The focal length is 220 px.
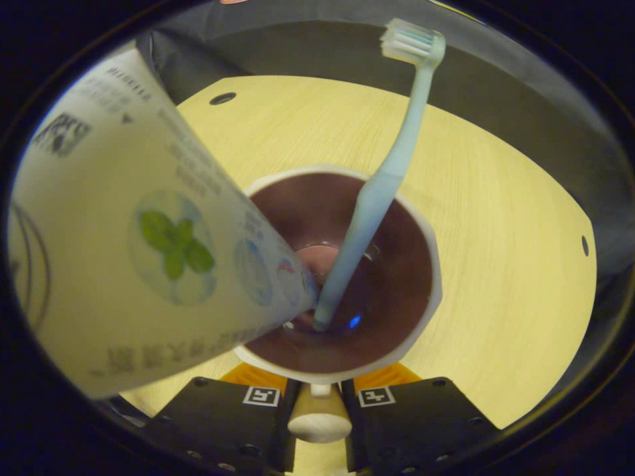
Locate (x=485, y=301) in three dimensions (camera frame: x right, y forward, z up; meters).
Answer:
(0.154, 0.139, -0.065)

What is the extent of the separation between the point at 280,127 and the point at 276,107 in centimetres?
4.9

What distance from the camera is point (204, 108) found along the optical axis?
0.212 meters

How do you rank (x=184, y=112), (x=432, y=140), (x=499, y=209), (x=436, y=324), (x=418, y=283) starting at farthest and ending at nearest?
(x=184, y=112) > (x=432, y=140) > (x=499, y=209) > (x=436, y=324) > (x=418, y=283)

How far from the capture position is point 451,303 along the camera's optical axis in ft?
0.470

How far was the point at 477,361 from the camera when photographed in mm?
120

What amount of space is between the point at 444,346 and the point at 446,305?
0.139ft

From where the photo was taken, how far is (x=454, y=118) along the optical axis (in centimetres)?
20.9

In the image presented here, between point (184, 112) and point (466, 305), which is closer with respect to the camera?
point (466, 305)

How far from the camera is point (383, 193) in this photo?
6.4 centimetres

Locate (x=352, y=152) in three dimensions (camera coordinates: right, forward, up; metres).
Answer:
(0.031, 0.170, 0.085)

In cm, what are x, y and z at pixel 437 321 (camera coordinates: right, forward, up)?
(9.8, 14.0, -7.7)

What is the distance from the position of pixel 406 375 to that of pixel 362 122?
9.21 inches

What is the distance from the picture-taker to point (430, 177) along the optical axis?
17.4 cm

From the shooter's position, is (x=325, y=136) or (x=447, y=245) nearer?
(x=447, y=245)

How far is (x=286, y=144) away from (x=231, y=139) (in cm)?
6.2

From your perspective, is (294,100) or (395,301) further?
(294,100)

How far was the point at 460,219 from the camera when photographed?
0.163 meters

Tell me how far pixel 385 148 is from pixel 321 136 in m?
0.061

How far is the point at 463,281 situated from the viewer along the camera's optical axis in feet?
0.485

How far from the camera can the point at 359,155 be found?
0.553 ft

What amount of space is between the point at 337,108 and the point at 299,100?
5.0 cm

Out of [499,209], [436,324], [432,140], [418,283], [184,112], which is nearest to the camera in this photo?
[418,283]
